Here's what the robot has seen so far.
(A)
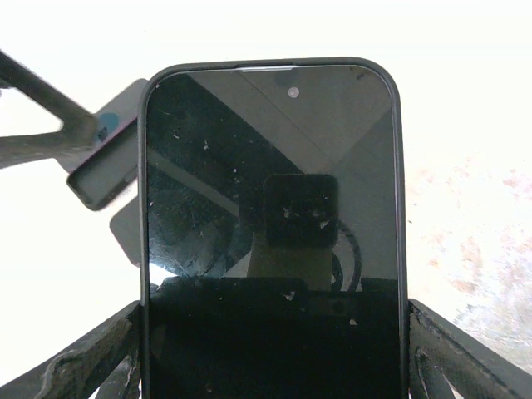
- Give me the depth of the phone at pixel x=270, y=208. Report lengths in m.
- 0.089 m
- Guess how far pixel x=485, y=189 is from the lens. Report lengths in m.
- 0.220 m
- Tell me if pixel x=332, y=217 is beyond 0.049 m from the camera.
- yes
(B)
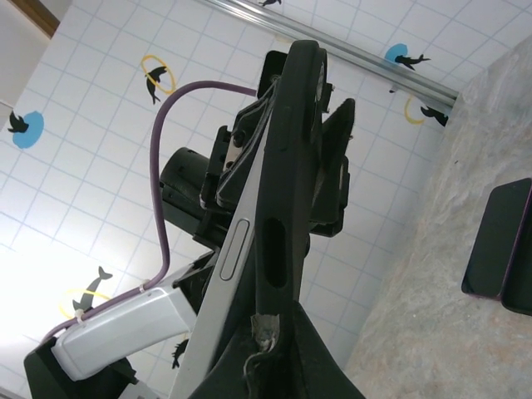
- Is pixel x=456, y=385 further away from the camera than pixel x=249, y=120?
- yes
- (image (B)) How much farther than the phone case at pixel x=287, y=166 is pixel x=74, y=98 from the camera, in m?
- 0.681 m
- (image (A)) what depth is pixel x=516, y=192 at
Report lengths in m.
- 0.213 m
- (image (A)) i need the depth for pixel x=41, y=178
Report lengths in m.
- 0.372 m
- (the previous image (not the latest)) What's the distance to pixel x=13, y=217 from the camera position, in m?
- 0.344 m
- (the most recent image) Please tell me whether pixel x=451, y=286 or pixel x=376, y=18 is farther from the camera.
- pixel x=376, y=18
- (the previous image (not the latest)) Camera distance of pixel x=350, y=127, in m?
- 0.089 m
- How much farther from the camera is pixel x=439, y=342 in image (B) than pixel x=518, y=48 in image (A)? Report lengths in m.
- 0.127 m
